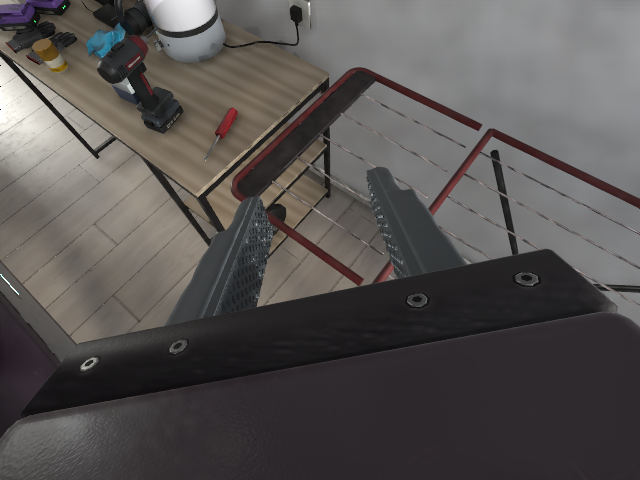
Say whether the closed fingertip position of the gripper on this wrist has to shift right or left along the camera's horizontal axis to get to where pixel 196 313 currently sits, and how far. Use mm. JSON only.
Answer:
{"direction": "left", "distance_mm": 34}

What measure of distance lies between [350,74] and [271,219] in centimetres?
41.7

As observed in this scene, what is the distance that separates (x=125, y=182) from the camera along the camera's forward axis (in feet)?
5.935

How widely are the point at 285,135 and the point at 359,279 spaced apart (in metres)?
0.351

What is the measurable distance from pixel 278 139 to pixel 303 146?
5.6cm

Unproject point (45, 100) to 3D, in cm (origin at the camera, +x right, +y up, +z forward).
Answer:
(-121.4, 61.7, 153.7)

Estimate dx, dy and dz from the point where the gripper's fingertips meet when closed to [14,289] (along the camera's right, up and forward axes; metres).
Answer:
(-0.343, -0.075, 0.207)

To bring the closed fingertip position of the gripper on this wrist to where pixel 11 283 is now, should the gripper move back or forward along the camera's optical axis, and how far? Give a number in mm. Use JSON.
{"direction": "forward", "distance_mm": 217}

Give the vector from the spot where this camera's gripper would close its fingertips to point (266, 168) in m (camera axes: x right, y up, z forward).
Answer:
(-0.106, 0.124, 0.509)

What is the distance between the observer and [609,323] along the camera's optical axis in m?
0.053

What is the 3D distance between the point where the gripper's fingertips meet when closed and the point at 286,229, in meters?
0.448

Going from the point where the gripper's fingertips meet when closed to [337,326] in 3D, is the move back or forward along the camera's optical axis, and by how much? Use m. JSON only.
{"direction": "back", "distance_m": 0.117}

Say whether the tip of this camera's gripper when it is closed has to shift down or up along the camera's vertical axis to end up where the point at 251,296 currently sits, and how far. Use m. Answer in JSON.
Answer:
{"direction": "down", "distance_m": 0.041}

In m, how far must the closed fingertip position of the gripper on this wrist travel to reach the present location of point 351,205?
1.532

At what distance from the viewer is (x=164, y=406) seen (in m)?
0.059

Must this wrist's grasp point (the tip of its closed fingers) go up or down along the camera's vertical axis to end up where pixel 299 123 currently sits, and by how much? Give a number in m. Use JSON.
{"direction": "up", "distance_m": 0.231}

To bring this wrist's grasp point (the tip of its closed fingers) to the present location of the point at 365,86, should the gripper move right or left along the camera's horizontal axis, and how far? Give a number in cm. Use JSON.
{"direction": "right", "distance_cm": 10.4}

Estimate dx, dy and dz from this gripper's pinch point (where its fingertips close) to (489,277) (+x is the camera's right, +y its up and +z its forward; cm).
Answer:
(3.5, -2.7, -11.6)

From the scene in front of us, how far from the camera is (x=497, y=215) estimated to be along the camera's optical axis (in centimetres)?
119.5

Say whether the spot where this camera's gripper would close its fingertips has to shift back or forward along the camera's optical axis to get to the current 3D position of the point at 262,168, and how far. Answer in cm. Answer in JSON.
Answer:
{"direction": "forward", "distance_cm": 51.0}
